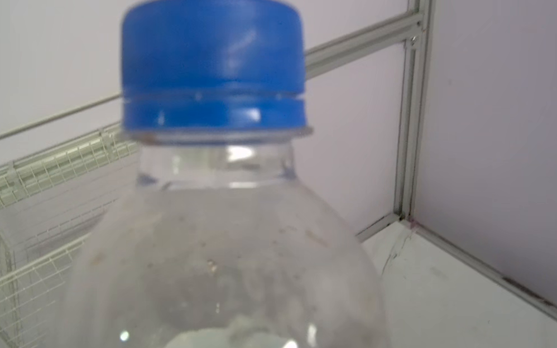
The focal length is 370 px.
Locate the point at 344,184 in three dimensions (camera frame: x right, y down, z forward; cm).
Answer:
(12.2, 1.9, 75.8)

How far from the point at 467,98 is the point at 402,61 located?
0.124 m

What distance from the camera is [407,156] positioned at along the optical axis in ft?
2.694

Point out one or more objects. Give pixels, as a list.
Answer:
- clear blue-capped bottle (229, 300)

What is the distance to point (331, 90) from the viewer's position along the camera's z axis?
636 millimetres

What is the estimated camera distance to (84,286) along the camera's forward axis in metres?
0.064

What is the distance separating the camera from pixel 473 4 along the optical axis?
620 mm

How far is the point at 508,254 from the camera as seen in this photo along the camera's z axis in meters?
0.752

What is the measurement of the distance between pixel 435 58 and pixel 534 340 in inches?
17.60

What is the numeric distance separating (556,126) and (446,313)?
12.42 inches

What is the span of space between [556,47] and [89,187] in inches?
25.45

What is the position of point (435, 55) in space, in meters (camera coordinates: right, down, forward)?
(0.272, -0.197, 0.704)

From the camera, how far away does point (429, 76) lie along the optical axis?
0.728 m

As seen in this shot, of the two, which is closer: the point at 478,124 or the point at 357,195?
the point at 478,124

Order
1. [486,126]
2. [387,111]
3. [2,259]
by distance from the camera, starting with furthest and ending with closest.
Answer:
[387,111]
[486,126]
[2,259]

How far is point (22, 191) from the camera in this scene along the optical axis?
15.12 inches

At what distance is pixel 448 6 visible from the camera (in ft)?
2.136
